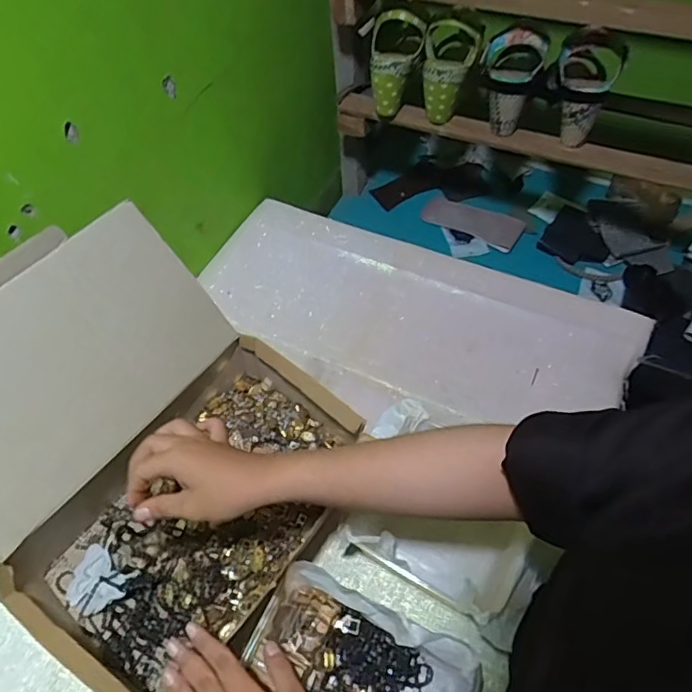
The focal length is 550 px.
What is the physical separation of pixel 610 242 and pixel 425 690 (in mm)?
763

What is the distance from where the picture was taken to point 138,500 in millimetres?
450

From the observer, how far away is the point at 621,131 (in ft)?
2.767

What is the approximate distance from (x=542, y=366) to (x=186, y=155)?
0.560m

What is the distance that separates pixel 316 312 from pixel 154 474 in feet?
1.295

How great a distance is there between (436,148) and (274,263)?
1.716 feet

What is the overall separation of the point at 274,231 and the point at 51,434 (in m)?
0.447

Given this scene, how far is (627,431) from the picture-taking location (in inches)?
13.21

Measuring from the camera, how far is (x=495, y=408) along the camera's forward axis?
69.8cm

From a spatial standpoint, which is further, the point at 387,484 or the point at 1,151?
the point at 1,151

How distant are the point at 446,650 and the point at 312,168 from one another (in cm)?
85.0

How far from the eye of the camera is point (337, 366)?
73.3cm

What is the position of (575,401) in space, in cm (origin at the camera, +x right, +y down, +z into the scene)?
(28.7, 7.0, 69.3)

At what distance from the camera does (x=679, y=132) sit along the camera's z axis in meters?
0.821

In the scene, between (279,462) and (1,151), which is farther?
(1,151)

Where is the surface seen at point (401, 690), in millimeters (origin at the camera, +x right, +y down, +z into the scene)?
(51, 320, 516)

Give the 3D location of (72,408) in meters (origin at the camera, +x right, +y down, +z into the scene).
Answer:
(-0.269, 0.061, 0.532)

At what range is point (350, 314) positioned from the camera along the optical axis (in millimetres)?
778

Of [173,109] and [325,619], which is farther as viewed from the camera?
[173,109]

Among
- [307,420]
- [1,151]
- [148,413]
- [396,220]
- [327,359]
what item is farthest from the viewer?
[396,220]

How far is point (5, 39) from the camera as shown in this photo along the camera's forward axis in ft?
1.464

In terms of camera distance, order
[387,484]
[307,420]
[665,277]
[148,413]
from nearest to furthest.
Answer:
[387,484] → [148,413] → [307,420] → [665,277]

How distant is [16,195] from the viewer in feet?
1.658
